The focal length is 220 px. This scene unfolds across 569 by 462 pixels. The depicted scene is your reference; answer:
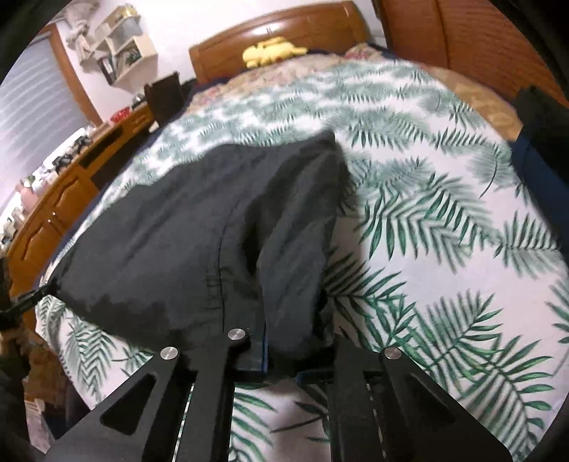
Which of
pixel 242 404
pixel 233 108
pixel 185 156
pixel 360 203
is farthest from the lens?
pixel 233 108

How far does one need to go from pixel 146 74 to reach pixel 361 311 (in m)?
2.567

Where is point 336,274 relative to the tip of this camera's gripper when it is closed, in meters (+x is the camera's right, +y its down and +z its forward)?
(0.047, -0.004, 0.045)

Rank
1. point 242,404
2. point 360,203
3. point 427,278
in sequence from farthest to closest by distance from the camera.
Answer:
point 360,203, point 427,278, point 242,404

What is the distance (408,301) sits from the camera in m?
0.132

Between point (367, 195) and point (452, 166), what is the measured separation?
135 mm

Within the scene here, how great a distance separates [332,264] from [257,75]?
1496 millimetres

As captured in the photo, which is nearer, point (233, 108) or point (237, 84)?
point (233, 108)

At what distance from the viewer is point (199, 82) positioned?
1.491m

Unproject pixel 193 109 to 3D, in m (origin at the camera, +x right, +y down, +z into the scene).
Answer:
(-0.548, -0.821, 1.172)

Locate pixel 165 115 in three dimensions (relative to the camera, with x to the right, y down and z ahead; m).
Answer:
(-0.775, -0.827, 1.190)

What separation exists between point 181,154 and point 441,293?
65.7 centimetres

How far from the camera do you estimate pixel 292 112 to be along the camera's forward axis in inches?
18.77

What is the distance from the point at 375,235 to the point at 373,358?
0.461ft

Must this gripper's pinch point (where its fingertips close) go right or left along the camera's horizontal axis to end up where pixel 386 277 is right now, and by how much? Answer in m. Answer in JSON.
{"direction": "right", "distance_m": 0.083}

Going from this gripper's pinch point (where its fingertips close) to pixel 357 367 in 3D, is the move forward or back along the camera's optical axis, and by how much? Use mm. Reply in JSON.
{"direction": "back", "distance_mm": 67}

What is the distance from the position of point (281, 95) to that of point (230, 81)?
3.098ft

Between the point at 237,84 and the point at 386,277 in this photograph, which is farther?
the point at 237,84

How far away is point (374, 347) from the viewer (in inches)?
4.68

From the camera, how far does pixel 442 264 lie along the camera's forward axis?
14.1 cm

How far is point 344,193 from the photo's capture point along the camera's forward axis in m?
0.241

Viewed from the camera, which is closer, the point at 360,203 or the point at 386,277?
the point at 386,277

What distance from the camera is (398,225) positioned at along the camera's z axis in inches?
7.30

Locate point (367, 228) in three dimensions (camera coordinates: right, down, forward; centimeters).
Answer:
(8.5, -0.7, 19.7)

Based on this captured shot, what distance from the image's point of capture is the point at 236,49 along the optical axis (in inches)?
50.16

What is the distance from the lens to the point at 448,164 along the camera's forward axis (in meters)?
0.207

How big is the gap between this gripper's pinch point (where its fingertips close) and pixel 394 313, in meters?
0.082
